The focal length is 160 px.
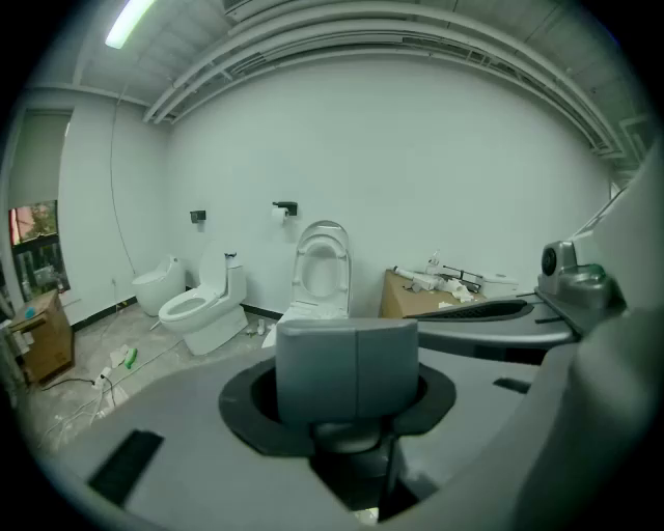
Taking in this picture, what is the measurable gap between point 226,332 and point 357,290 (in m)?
1.177

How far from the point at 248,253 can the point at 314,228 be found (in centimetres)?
82.6

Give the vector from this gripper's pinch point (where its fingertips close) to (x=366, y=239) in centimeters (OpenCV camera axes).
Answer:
(24.1, -23.9, 102.7)

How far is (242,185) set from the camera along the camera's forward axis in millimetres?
1240

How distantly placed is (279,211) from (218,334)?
1.119 m

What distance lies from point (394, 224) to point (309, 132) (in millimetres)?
988

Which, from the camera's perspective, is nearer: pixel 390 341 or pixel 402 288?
pixel 390 341

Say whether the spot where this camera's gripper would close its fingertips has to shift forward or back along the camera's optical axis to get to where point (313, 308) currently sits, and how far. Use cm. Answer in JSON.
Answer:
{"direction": "forward", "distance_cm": 84.8}

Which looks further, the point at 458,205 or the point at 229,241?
the point at 229,241

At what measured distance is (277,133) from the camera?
1063 mm

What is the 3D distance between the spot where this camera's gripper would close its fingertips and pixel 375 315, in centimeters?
126.6

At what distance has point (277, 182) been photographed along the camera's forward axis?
1.172 meters

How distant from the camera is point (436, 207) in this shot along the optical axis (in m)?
0.973

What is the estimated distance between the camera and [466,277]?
2.950ft

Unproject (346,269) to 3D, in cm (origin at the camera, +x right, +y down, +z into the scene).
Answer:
(7.5, 3.0, 90.6)

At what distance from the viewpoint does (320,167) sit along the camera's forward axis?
3.534ft

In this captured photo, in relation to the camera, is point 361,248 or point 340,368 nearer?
point 340,368

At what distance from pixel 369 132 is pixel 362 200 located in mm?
534

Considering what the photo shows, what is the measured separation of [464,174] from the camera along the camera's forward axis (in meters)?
0.857

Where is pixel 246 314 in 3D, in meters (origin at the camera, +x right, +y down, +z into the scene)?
(-0.931, 0.547, 1.516)

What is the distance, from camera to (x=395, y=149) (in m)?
0.933

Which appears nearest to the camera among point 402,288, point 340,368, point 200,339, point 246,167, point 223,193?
point 340,368

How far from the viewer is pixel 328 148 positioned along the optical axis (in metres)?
1.029

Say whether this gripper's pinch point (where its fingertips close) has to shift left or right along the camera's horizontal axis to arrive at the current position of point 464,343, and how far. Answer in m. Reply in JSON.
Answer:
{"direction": "right", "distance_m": 0.059}

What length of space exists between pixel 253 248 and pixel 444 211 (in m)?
1.614

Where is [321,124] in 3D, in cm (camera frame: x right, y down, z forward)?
(-9.4, -109.1, 98.7)

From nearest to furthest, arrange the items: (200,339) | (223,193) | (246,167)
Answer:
(200,339), (246,167), (223,193)
